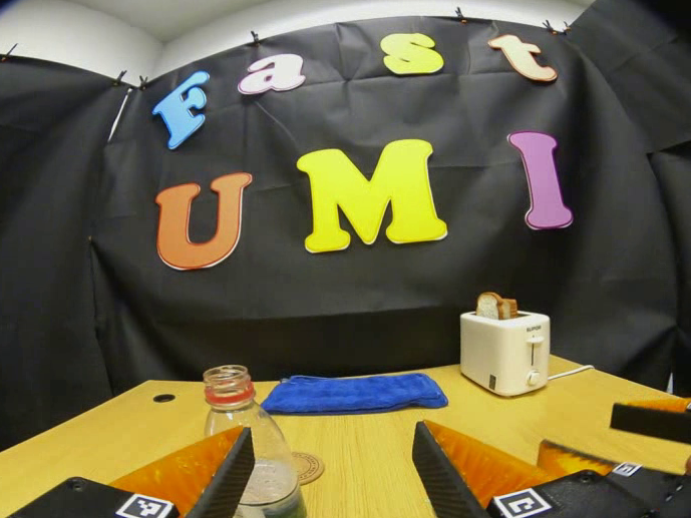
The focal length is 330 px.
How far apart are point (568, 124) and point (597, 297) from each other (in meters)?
0.55

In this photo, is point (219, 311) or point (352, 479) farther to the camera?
point (219, 311)

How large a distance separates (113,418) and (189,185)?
2.209ft

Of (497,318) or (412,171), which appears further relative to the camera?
(412,171)

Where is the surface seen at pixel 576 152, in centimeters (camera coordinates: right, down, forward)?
(62.5, -35.6, 66.6)

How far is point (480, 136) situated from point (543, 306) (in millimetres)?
520

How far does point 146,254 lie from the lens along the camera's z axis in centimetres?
74.3

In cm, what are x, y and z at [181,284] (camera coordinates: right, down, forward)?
(-41.1, 6.1, 72.6)

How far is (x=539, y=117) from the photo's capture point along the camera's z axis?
2.356 feet

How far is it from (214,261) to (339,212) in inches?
13.07

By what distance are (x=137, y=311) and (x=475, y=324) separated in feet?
2.70

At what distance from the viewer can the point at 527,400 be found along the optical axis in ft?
1.41

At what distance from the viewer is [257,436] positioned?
0.477ft

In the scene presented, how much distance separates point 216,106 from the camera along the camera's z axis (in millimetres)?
856

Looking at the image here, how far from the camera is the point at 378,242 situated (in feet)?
2.36

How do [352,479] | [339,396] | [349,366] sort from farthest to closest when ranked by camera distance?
[349,366] → [339,396] → [352,479]

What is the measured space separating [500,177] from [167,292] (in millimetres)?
892

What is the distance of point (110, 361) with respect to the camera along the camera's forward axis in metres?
0.69

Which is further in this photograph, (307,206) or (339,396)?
(307,206)

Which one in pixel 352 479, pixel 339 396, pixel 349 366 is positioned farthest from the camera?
pixel 349 366

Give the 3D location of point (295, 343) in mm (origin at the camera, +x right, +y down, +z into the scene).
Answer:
(-114, 216, 697)

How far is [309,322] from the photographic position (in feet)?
2.29

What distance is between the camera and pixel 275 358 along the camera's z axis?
2.285 ft
